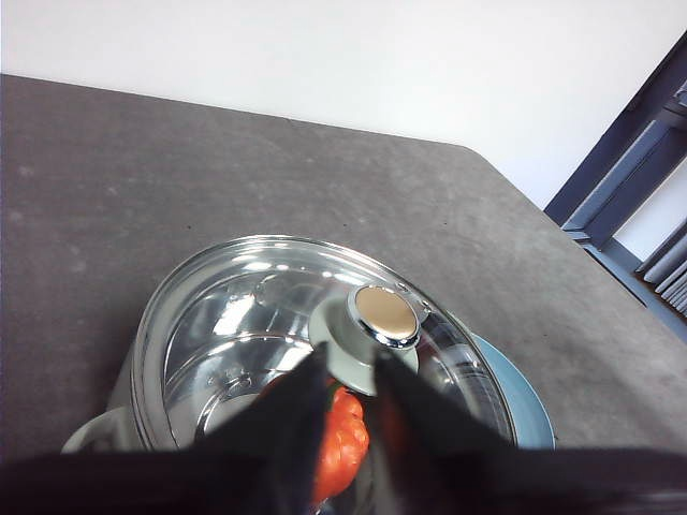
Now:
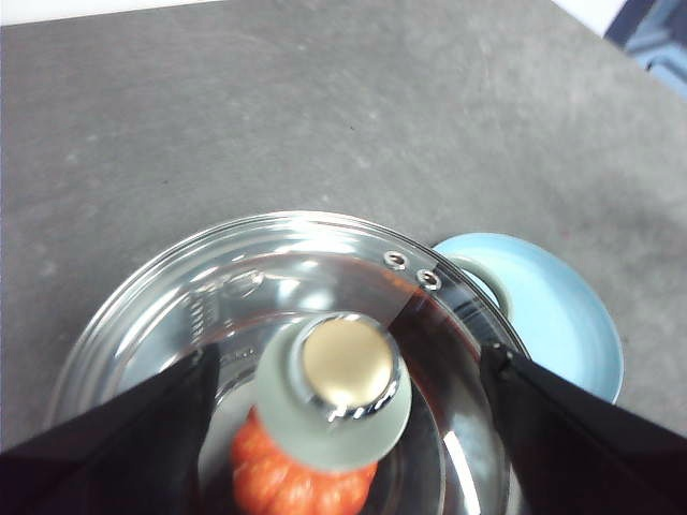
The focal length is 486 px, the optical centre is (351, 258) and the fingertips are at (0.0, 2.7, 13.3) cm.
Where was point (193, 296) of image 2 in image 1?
[235, 289]
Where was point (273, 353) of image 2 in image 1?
[323, 311]
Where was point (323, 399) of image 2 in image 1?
[372, 329]
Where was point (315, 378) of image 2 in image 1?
[365, 316]
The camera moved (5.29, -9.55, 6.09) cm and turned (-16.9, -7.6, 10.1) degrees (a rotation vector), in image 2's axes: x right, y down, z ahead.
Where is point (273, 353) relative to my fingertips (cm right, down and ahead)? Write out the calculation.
Match in image 1: (323, 311)
Lens distortion: small
With the camera's turn undone = (323, 311) rotated by (16.9, 7.6, -10.1) degrees = (385, 165)
Parallax in y = 165 − 353 = -188 px
Pixels from centre = 165 − 258 = -93 px
Depth = (focal length × move down − pixels from centre × move ahead) / parallax = (486 × (-9.55) − (-93) × 6.09) / (-188) = (-4641.3 − (-566.37)) / (-188) = -4074.93 / (-188) = 21.7 cm
Right of the camera = (x − centre x) × depth / focal length = (273 − 351) × 21.7 / 486 = -3.5 cm
Down from the camera = (y − centre y) × depth / focal length = (353 − 258) × 21.7 / 486 = 4.2 cm
From the fingertips = (right, down, depth) − fingertips = (-3.5, 4.2, 21.7) − (0.0, 2.7, 13.3) = (-3.5, 1.5, 8.4) cm
Would the fingertips close on that exact spot? no
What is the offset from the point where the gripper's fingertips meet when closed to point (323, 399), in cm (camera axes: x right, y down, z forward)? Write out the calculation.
Match in image 1: (372, 329)
Lens distortion: small
With the camera's turn undone = (372, 329) rotated by (16.9, 7.6, -10.1) degrees = (437, 174)
Parallax in y = 174 − 399 = -225 px
Pixels from centre = 174 − 258 = -84 px
Depth = (focal length × move down − pixels from centre × move ahead) / parallax = (486 × (-9.55) − (-84) × 6.09) / (-225) = (-4641.3 − (-511.56)) / (-225) = -4129.74 / (-225) = 18.4 cm
Right of the camera = (x − centre x) × depth / focal length = (323 − 351) × 18.4 / 486 = -1.1 cm
Down from the camera = (y − centre y) × depth / focal length = (399 − 258) × 18.4 / 486 = 5.3 cm
From the fingertips = (right, down, depth) − fingertips = (-1.1, 5.3, 18.4) − (0.0, 2.7, 13.3) = (-1.1, 2.6, 5.1) cm
Would the fingertips close on that exact spot? no
